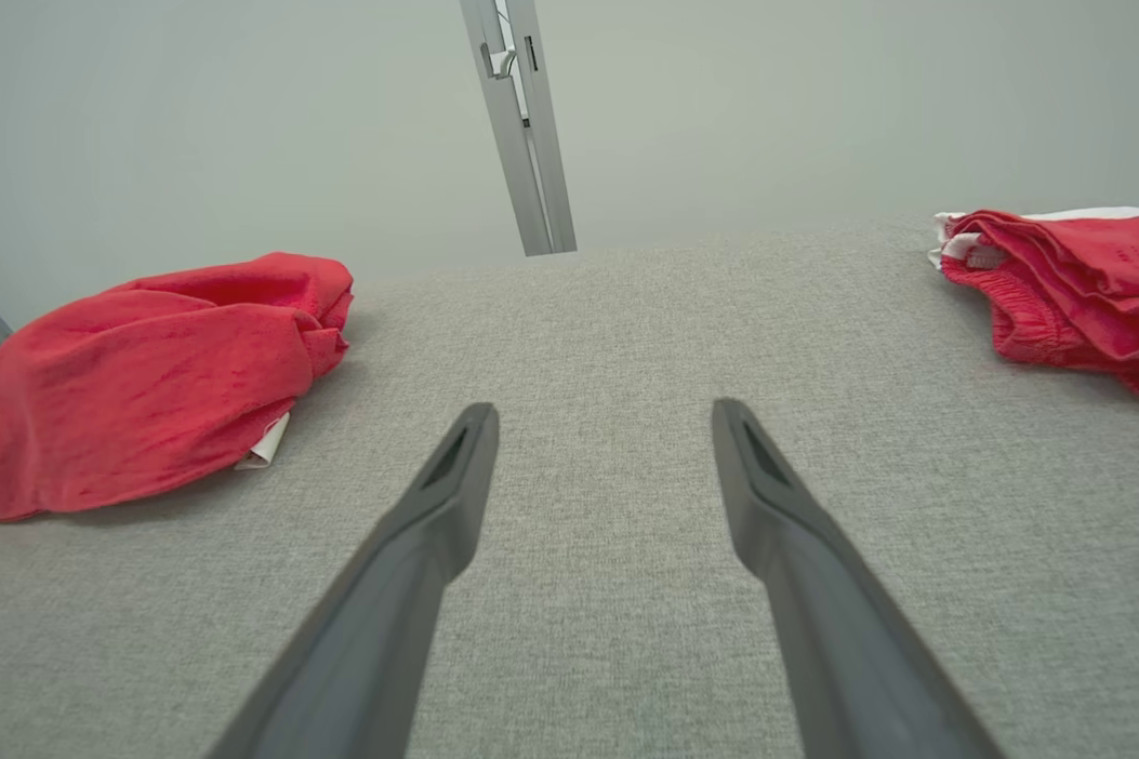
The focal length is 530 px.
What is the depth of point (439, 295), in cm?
39.4
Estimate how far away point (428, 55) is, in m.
0.619
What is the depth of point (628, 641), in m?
0.168
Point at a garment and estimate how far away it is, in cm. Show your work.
Position in the image: (126, 396)
Edges: (95, 295), (143, 496)
Size in the image = √((143 − 95)² + (496 − 295)²) = 207 px
Real size ≈ 9.4 cm
Depth = focal length × real size ÷ size in the image = 530 × 9.4 ÷ 207 = 24.1 cm
